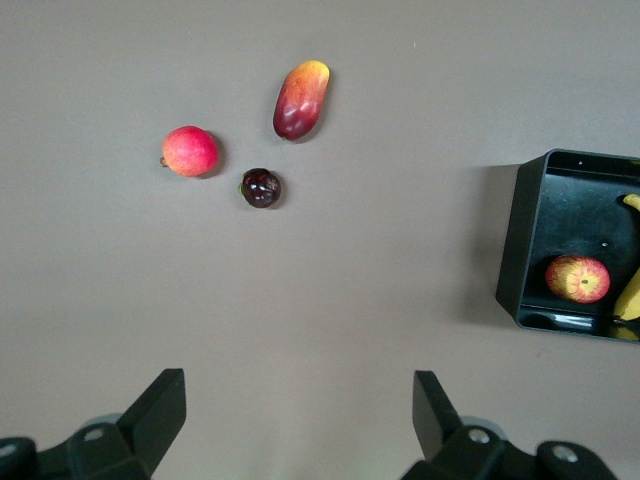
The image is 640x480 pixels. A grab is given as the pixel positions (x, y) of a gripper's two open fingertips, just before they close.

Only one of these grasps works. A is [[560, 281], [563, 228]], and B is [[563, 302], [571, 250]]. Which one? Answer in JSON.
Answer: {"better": "B", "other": "finger_hits_object"}

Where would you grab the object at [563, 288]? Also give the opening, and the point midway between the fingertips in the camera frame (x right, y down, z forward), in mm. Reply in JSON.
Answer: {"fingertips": [[561, 304], [585, 249]], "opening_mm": 88, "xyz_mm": [371, 48, 569]}

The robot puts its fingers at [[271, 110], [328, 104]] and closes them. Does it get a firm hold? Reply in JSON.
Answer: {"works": true}

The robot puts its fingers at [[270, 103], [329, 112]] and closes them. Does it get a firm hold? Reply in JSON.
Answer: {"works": true}

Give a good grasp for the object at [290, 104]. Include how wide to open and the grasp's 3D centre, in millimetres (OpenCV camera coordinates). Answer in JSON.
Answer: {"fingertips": [[274, 94], [328, 109]], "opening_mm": 84, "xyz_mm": [-33, -213, 578]}

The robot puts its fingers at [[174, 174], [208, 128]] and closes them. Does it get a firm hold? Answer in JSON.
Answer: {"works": true}

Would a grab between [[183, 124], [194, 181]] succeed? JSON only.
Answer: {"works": true}

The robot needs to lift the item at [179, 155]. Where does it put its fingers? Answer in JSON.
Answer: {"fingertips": [[185, 181], [199, 123]]}

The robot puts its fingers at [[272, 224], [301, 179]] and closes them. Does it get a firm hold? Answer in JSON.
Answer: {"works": false, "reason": "misses"}

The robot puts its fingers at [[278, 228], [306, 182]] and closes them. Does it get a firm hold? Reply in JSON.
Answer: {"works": false, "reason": "misses"}

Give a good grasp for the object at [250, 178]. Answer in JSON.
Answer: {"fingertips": [[261, 213], [264, 162]]}

